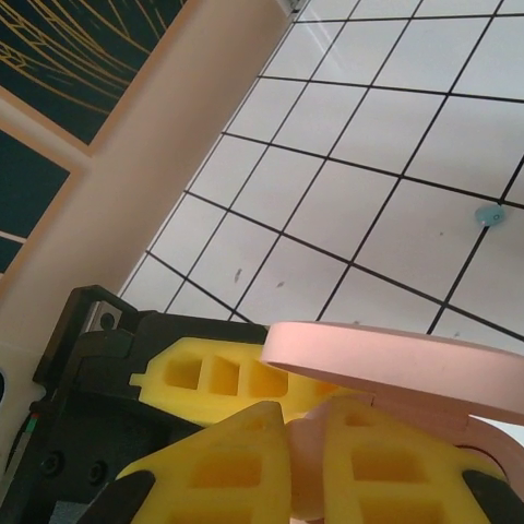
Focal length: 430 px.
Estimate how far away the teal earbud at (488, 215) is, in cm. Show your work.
Physical size ≈ 2.3 cm
Edge pixels: (475, 215), (505, 215)
Apparent size = 505 − 475 = 30 px
Distance = focal length × physical size ÷ apparent size = 430 × 2.3 ÷ 30 = 33.0 cm
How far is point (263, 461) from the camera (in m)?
0.067
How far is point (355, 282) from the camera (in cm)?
40.4
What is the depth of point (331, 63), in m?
0.552
